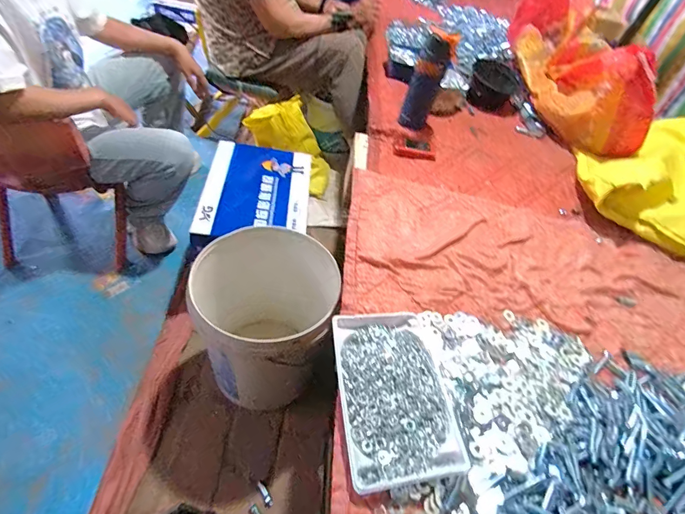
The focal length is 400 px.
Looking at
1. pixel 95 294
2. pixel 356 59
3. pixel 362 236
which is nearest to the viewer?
pixel 362 236

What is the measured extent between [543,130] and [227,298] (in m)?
0.977

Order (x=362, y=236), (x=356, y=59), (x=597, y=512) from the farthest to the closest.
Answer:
1. (x=356, y=59)
2. (x=362, y=236)
3. (x=597, y=512)

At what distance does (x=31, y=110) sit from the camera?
76.0cm

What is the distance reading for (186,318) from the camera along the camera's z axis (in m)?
1.057

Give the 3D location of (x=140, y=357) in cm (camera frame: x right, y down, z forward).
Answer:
(-50.6, 25.3, 99.4)

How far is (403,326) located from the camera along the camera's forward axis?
65.4cm

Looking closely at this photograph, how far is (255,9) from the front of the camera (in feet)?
3.968

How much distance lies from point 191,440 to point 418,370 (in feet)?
2.000

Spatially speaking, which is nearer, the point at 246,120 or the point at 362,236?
the point at 362,236

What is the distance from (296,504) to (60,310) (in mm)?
766

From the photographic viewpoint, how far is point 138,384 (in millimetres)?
956

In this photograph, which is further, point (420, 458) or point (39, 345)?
point (39, 345)

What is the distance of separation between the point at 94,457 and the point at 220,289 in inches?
17.09

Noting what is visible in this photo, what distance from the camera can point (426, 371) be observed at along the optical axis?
1.945 ft

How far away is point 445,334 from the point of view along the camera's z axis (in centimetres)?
66.3

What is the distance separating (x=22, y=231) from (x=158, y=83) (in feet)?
1.876

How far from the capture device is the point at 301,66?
4.419 ft

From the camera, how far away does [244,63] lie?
1.330 m

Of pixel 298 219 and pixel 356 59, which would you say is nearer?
pixel 298 219

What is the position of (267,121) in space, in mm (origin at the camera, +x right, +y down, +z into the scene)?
(-255, -463, 1351)

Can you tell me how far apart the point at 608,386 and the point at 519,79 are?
3.135 ft

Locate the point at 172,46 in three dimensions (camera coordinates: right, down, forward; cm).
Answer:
(-47.0, -58.4, 109.7)
